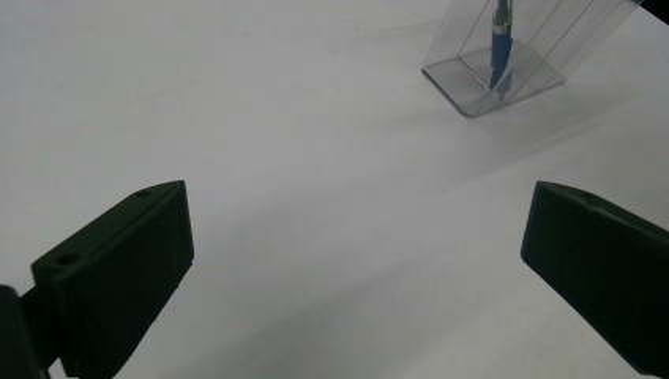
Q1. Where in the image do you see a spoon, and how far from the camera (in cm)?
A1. I can't see the spoon here.

